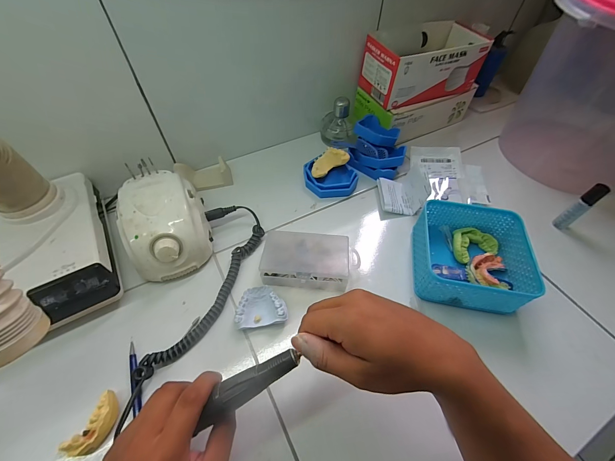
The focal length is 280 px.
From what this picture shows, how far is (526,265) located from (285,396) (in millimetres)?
334

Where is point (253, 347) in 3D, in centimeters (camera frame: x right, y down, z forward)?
(-6.5, 14.2, 34.2)

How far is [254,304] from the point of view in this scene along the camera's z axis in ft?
1.198

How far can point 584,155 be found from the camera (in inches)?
18.77

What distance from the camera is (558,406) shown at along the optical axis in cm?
32.0

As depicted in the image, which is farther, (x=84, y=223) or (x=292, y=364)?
(x=84, y=223)

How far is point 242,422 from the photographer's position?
0.957ft

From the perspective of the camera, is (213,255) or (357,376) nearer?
(357,376)

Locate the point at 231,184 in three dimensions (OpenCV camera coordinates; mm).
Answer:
(-137, -83, 503)

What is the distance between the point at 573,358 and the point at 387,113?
437mm

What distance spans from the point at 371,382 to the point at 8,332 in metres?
0.285

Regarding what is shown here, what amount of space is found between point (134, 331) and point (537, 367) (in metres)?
0.494

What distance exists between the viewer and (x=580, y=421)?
1.015 ft

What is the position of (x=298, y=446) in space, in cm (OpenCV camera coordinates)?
(-1.0, 22.0, 28.6)

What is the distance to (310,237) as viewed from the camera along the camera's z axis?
40.3 cm

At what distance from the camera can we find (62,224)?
361 mm

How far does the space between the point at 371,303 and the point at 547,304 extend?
0.949 ft

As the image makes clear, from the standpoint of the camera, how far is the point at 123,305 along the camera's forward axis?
369mm

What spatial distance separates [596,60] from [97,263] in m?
0.731

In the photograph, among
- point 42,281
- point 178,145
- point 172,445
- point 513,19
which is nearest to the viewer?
point 172,445

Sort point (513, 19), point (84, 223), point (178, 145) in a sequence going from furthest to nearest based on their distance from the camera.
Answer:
point (513, 19), point (178, 145), point (84, 223)

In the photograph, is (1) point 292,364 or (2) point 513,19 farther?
(2) point 513,19

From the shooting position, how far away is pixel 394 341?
0.686ft
